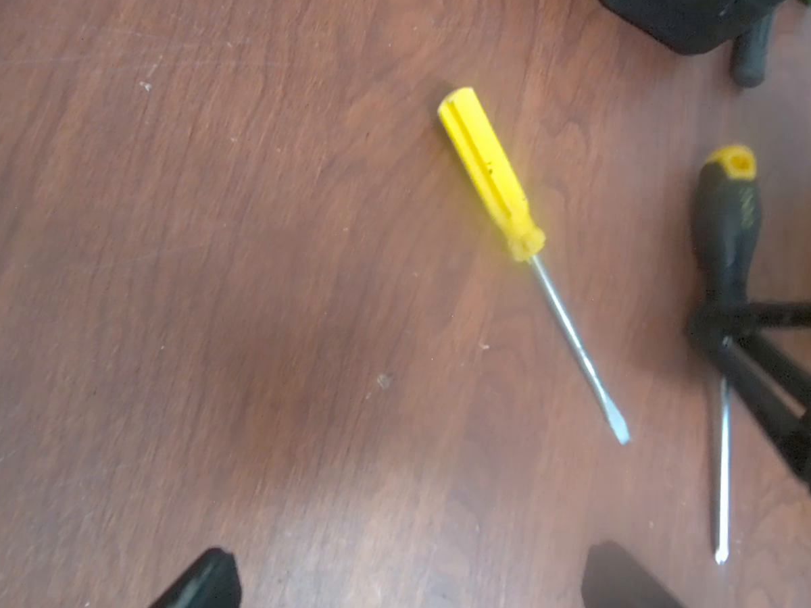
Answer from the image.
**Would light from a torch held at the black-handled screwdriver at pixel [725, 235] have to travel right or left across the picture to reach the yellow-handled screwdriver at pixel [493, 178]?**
Left

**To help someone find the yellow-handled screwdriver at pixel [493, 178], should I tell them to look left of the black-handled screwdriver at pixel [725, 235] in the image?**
Yes

